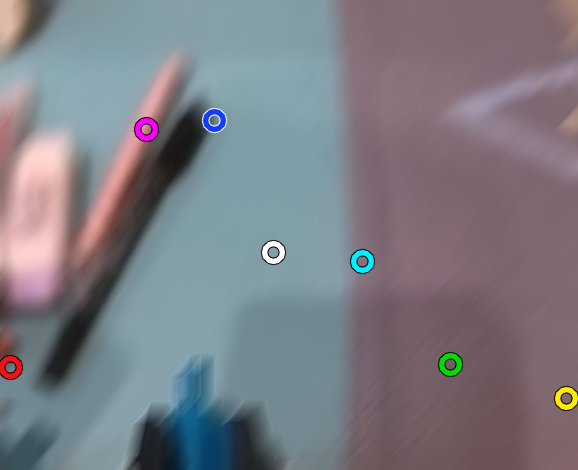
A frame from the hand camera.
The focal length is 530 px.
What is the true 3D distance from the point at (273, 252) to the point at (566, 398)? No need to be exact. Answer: 11 cm
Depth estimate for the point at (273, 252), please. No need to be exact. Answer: 19 cm
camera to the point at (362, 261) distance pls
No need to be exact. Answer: 19 cm
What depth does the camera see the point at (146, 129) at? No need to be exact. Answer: 22 cm
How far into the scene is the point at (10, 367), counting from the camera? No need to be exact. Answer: 16 cm
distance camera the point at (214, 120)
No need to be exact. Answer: 24 cm
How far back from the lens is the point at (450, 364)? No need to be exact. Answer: 16 cm
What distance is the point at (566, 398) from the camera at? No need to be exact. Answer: 15 cm
